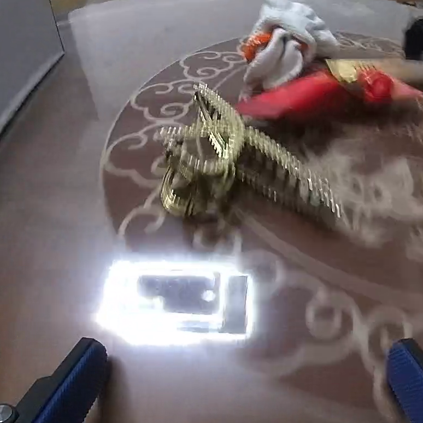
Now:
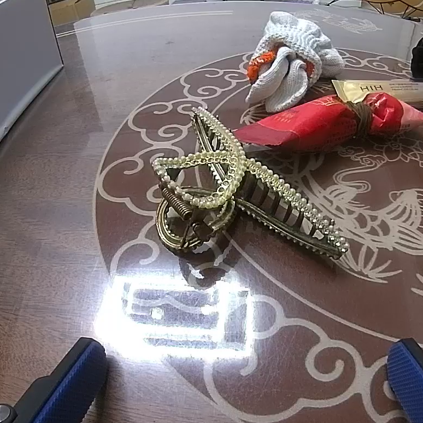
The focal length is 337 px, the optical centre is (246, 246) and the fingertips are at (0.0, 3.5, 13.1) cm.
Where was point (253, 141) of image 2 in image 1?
[251, 115]
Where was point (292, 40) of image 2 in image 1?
[286, 22]
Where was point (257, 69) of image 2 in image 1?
[253, 50]
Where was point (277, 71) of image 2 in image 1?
[273, 51]
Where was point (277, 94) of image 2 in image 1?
[273, 73]
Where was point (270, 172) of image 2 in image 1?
[268, 142]
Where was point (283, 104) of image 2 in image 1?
[279, 82]
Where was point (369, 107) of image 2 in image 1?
[362, 84]
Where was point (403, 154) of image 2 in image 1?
[395, 127]
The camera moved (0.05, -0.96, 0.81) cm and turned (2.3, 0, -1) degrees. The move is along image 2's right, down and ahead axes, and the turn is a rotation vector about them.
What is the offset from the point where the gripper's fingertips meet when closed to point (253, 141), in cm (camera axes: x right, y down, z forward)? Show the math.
Same point in image 1: (251, 115)
Lens distortion: too large to triangulate
Depth ≈ 16.7 cm
Right of the camera ≈ 0.4 cm
Down from the camera ≈ -5.4 cm
From the fingertips = (right, down, depth) − fingertips = (0.4, -5.4, 16.7) − (0.0, 3.5, 13.1) = (0.4, -8.9, 3.6) cm
Between the fingers? no
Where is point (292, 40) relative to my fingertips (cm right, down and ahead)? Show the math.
Same point in image 1: (286, 22)
Lens distortion: too large to triangulate
Depth ≈ 19.9 cm
Right of the camera ≈ 3.2 cm
Down from the camera ≈ -14.2 cm
From the fingertips = (right, down, depth) − fingertips = (3.2, -14.2, 19.9) − (0.0, 3.5, 13.1) = (3.2, -17.7, 6.8) cm
Between the fingers? no
